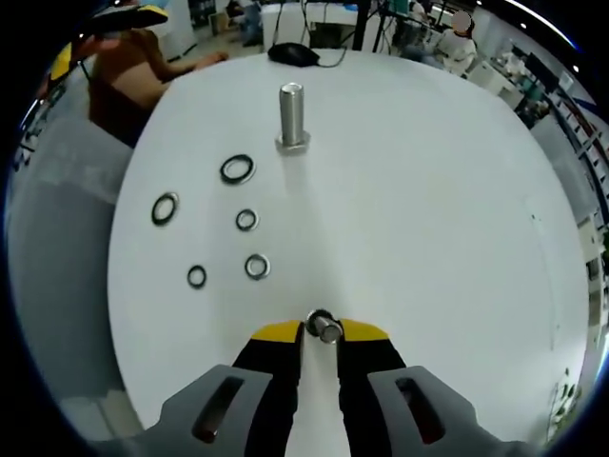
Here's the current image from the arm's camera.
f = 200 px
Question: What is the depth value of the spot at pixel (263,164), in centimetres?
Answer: Somewhere near 17.6 cm.

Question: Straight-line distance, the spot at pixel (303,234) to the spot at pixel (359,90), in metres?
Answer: approx 0.240 m

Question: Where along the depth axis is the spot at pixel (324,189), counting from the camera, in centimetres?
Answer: Roughly 16.7 cm from the viewpoint.

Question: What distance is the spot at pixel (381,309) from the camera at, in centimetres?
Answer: The spot at pixel (381,309) sits about 13.2 cm away.

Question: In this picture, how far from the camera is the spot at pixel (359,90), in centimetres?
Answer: The depth is 23.9 cm.

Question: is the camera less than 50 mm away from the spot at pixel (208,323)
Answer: no

